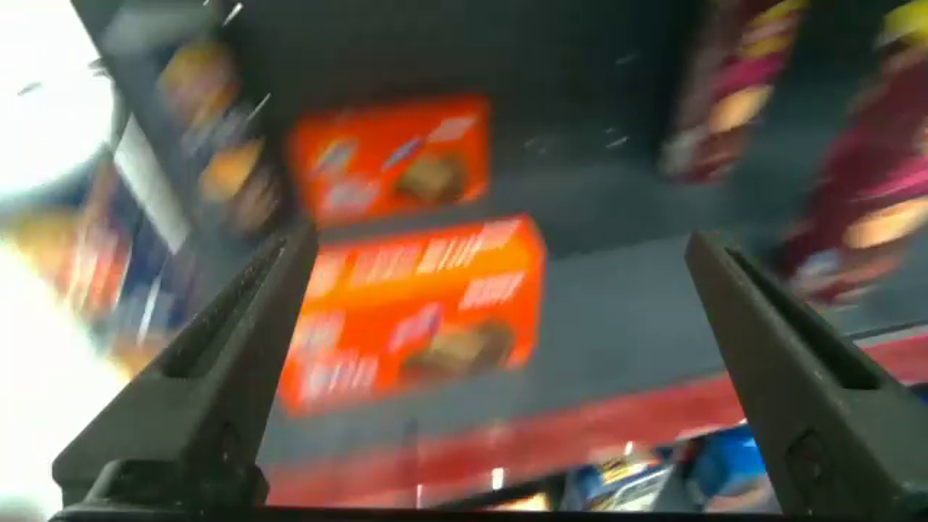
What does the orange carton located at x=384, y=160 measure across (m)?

0.100 meters.

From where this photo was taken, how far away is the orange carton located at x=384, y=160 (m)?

0.444 meters.

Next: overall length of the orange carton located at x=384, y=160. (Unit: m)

0.185 meters.

